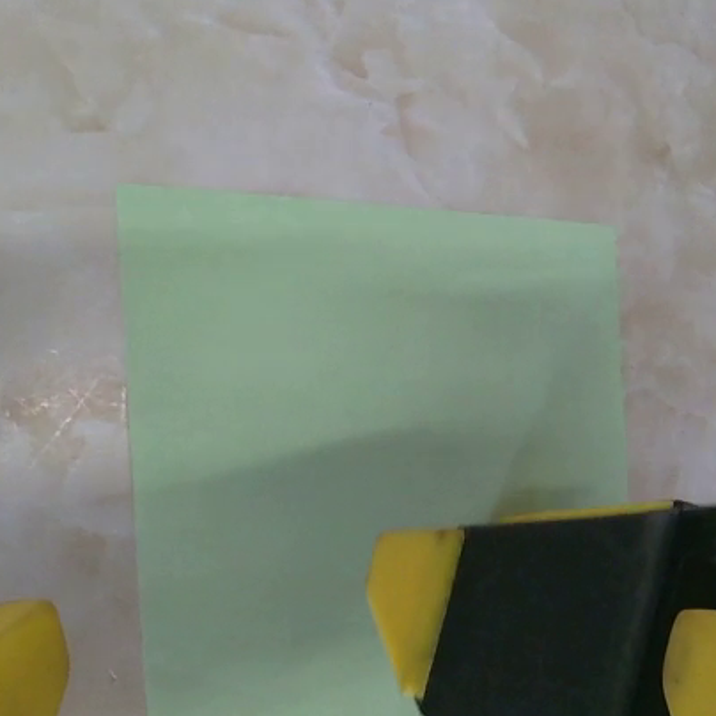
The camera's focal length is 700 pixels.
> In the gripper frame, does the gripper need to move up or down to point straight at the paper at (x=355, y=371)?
Down
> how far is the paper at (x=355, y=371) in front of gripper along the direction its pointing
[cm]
13.2 centimetres
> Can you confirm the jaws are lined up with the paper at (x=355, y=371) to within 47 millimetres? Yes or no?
Yes
